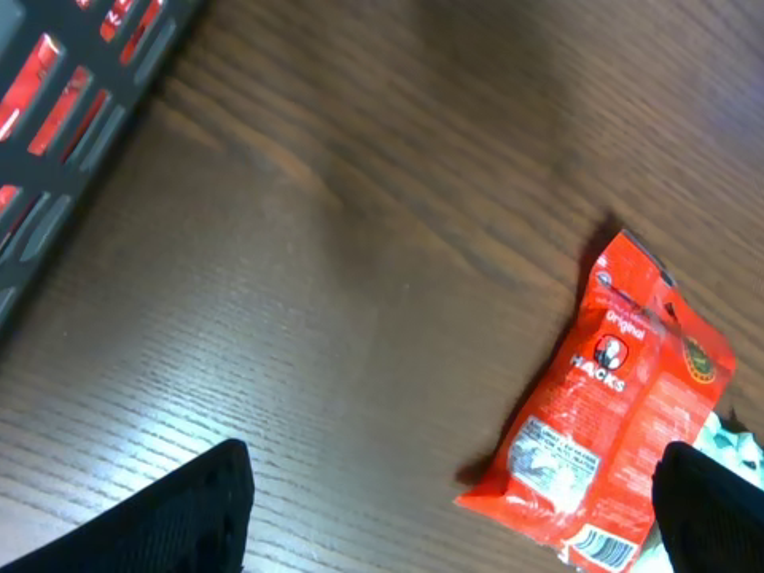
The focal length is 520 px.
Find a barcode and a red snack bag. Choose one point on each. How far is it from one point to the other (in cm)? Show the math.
Barcode: pixel (599, 546), depth ~ 26.9 cm
Red snack bag: pixel (639, 374), depth ~ 26.4 cm
Offset in the image plane ~ 9.3 cm
Depth offset = 26.9 - 26.4 = 0.5 cm
Total distance = sqrt(offset in the image plane**2 + depth offset**2) = sqrt(9.3**2 + 0.5**2) = 9.3 cm
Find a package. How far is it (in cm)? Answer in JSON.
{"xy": [23, 89], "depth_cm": 11.4}
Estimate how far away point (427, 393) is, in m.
0.27
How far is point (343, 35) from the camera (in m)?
0.25
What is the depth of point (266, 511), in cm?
25.0
